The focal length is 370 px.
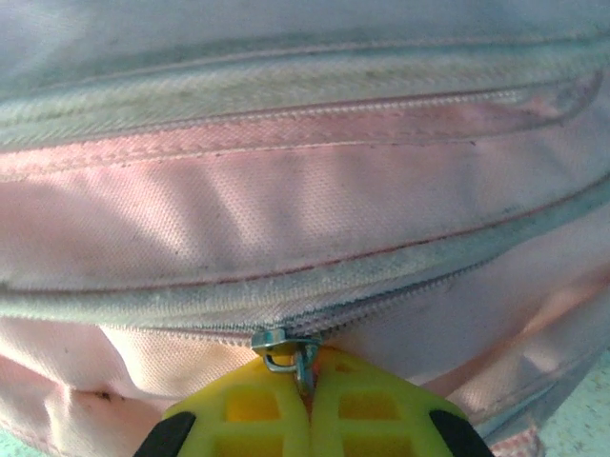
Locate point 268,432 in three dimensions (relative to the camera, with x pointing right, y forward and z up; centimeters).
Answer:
(-0.6, 5.9, -3.2)

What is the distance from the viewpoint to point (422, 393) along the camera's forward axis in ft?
0.224

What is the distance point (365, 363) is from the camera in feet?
0.269

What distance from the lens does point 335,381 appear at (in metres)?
0.073

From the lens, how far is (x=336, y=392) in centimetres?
7.0

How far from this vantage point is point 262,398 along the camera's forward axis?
0.071 meters

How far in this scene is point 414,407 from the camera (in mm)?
63

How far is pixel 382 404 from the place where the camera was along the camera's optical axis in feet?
0.230

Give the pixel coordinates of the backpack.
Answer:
(286, 219)

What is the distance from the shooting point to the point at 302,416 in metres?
0.062
